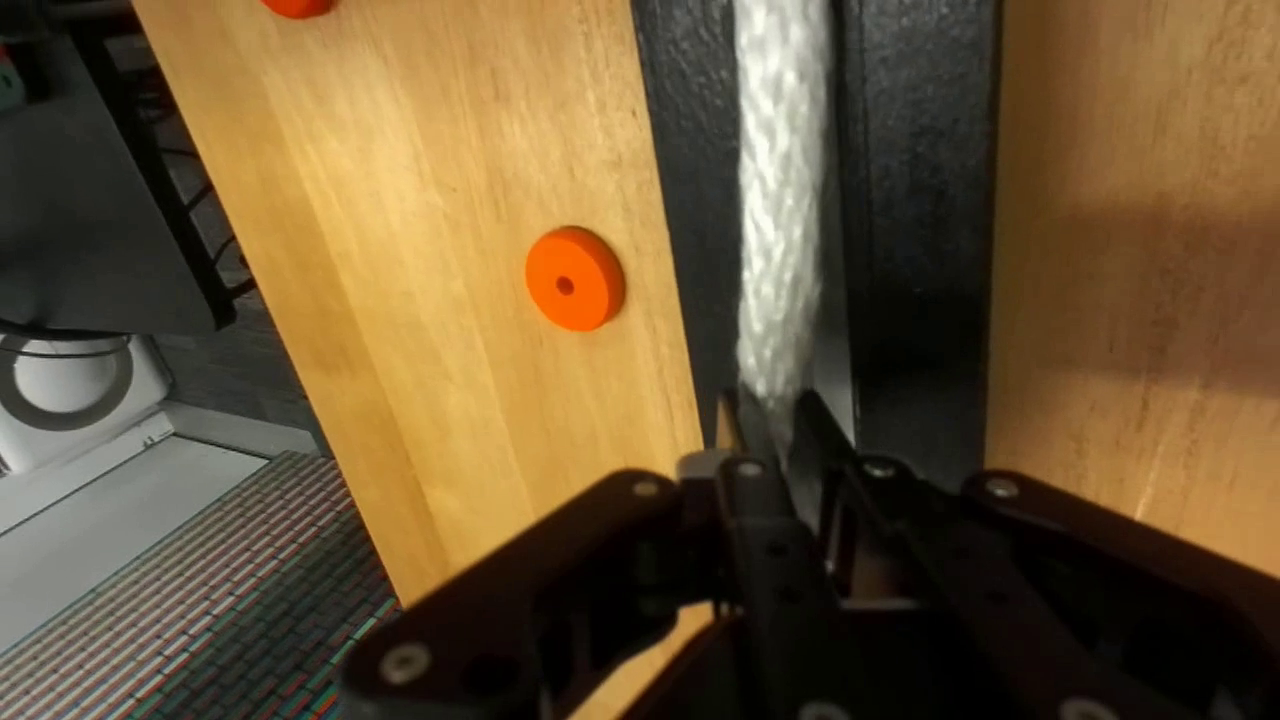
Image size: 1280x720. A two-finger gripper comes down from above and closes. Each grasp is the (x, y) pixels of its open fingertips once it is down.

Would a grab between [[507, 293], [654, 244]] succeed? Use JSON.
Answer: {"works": true}

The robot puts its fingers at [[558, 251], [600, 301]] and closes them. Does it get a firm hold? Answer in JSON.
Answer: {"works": false, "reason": "too_narrow"}

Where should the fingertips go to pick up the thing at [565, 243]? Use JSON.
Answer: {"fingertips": [[529, 210], [628, 340]]}

